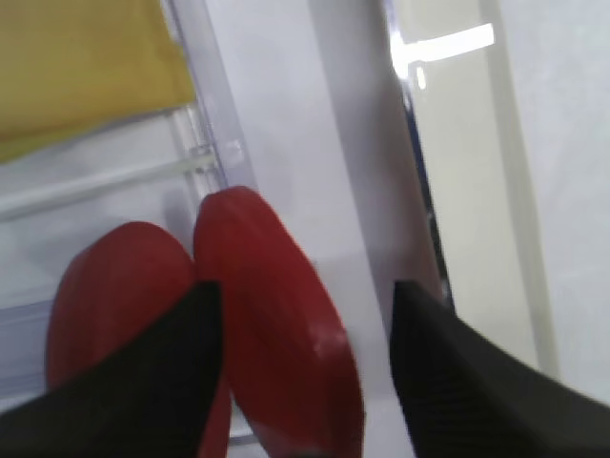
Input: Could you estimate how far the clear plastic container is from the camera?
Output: 16.4 centimetres
